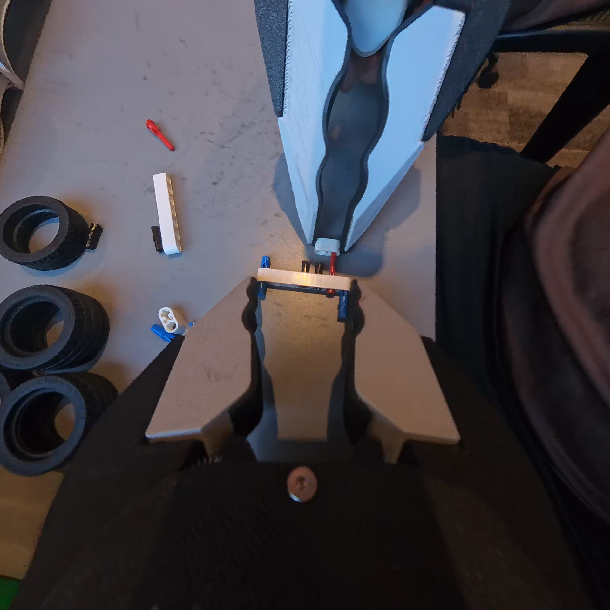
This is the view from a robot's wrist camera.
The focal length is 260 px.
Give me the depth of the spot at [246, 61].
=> 19.0 centimetres
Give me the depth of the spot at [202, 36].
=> 19.5 centimetres
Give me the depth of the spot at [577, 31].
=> 19.9 centimetres
